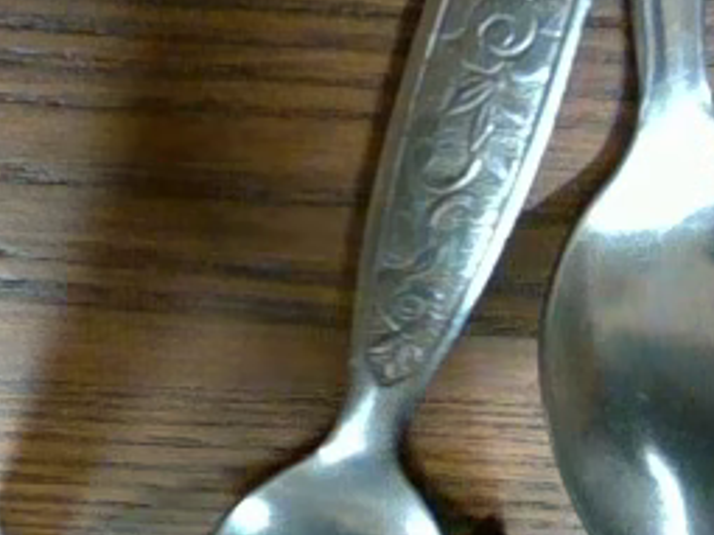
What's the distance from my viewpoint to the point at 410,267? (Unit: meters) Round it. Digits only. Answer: 0.08
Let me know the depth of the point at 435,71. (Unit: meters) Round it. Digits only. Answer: 0.07
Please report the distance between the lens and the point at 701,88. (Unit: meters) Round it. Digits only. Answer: 0.07
